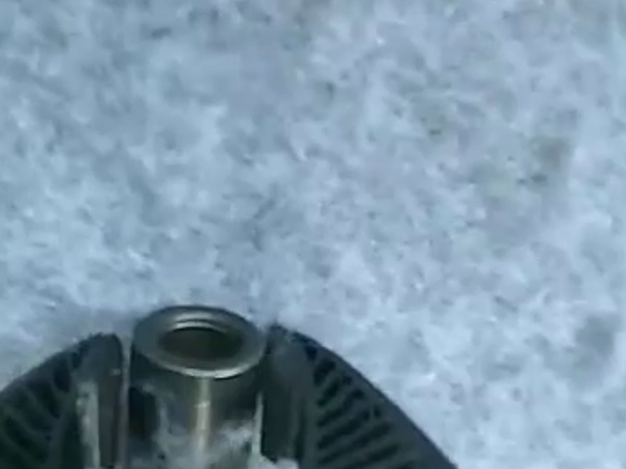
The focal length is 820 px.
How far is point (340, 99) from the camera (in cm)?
10.6
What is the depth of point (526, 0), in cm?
10.1
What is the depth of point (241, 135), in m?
0.11
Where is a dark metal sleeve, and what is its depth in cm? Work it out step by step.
Position in the image: (192, 393)
Opposite edges: (129, 433), (251, 447)
Size in pixels = √((251 − 129)² + (447 − 433)²) = 123 px
Physical size ≈ 1.6 cm
Distance from the camera = focal length × physical size ÷ size in pixels = 820 × 1.6 ÷ 123 = 10.7 cm
